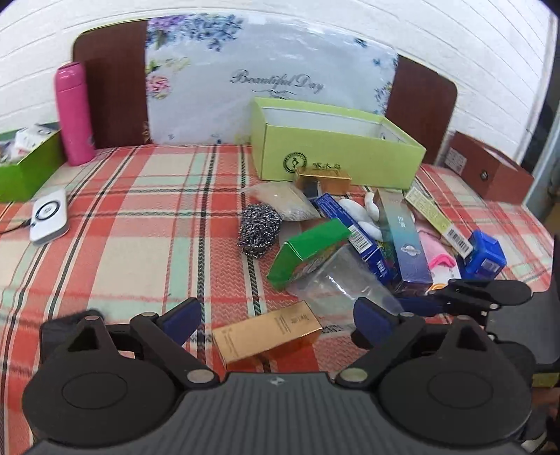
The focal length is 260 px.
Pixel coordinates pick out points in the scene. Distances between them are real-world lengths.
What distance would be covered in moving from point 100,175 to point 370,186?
447mm

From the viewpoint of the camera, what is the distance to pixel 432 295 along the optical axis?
18.9 centimetres

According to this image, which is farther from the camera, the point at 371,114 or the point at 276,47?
the point at 371,114

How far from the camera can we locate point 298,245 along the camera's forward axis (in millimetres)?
196

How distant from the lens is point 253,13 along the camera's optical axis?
0.33 metres

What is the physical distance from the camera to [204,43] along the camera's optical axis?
0.34 m

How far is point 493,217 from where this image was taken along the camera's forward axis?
44.0cm

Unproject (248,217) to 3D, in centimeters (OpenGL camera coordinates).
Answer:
(-2.8, 2.0, -26.2)

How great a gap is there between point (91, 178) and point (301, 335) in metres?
0.38

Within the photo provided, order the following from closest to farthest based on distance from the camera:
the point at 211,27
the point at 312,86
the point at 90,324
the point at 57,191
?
the point at 90,324 → the point at 57,191 → the point at 211,27 → the point at 312,86

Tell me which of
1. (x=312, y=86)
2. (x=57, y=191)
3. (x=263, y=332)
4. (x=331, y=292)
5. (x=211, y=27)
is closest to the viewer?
(x=263, y=332)

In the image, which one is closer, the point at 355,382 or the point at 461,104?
the point at 355,382

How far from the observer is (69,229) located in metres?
0.25

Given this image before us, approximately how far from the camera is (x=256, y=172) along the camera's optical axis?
392 mm

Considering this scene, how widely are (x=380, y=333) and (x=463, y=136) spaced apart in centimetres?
68.3

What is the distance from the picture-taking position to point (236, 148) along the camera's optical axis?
1.484ft

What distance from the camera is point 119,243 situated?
250 mm

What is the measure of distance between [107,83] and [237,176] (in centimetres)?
32.3

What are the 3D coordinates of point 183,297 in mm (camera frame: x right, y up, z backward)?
(-83, -55, -220)

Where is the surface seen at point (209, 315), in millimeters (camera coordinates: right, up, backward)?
(-57, -67, -210)

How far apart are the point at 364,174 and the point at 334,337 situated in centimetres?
27.9

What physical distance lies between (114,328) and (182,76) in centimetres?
44.2

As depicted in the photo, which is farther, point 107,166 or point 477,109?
point 477,109
